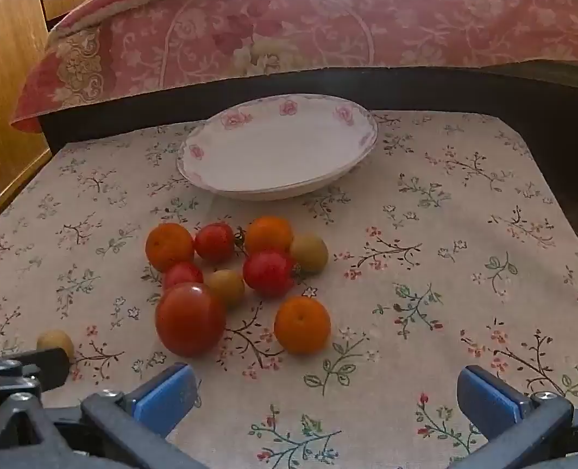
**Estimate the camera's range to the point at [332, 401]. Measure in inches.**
7.8 in

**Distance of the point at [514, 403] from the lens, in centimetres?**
8.0 cm

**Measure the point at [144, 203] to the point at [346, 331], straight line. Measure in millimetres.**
236 mm

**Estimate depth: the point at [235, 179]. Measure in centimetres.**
36.3 cm

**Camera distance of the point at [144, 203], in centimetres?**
36.8 cm

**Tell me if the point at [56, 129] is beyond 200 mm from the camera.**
yes

